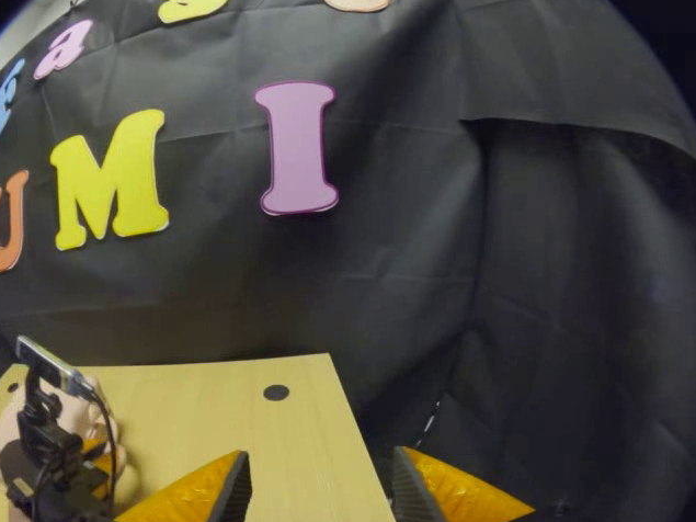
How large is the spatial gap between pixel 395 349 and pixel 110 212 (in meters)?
0.765

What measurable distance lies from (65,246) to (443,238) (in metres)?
0.865

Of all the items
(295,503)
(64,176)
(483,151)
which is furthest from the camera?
(483,151)

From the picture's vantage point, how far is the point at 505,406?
2.420 ft

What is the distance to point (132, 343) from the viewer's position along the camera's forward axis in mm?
731

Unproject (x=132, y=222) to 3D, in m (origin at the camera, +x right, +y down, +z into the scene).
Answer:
(-0.442, -0.116, 0.659)

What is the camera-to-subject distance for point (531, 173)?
665 millimetres

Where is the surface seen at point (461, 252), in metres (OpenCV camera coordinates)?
(0.274, -0.032, 0.846)

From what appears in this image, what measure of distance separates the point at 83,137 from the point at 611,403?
120.2 cm

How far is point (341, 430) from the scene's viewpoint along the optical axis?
1.954 feet

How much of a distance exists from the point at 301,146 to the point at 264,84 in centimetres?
17.1

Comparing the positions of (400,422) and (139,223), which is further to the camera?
(400,422)

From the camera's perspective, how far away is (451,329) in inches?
35.26

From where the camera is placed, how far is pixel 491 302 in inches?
31.54

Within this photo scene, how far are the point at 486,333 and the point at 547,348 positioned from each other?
18.6cm

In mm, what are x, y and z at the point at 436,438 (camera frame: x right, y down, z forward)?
(291, 599, 964)

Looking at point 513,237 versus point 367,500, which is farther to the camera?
point 513,237

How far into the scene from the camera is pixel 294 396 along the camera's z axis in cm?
69.2

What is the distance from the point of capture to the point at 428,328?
88.0 cm

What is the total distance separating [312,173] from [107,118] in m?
0.466

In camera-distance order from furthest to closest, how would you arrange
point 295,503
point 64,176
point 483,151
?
point 483,151, point 64,176, point 295,503

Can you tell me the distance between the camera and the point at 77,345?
694mm
